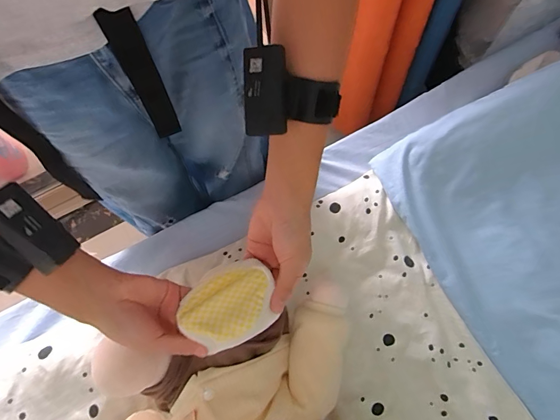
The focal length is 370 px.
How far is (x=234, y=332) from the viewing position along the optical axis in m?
0.332

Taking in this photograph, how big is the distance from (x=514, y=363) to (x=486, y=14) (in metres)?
0.730

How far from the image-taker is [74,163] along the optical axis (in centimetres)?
49.0

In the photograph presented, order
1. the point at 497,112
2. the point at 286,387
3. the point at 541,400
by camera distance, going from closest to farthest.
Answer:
the point at 286,387 < the point at 541,400 < the point at 497,112

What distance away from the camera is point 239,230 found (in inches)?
25.14

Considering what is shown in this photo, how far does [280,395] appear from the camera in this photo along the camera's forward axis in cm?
41.4

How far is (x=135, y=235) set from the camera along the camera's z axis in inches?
35.36

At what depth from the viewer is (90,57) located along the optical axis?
0.357 m

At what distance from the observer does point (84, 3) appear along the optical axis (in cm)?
21.5

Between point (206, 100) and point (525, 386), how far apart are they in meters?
0.565

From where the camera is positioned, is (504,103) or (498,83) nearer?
(504,103)

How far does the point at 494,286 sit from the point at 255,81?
1.489 feet

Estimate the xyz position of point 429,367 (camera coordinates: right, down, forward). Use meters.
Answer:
(0.206, 0.219, 0.518)

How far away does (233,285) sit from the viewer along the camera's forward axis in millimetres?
340

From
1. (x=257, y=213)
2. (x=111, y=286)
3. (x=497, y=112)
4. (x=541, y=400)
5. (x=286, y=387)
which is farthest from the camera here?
(x=497, y=112)

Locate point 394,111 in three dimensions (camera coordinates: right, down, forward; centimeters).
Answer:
(21.7, -18.6, 70.7)

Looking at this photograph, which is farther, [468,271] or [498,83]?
[498,83]

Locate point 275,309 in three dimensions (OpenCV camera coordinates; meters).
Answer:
(-0.005, 0.097, 0.359)

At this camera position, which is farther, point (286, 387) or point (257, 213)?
point (286, 387)

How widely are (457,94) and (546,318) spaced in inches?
16.11

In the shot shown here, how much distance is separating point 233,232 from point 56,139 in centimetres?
30.4

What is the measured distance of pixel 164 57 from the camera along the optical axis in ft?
1.365

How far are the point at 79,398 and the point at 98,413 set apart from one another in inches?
1.41
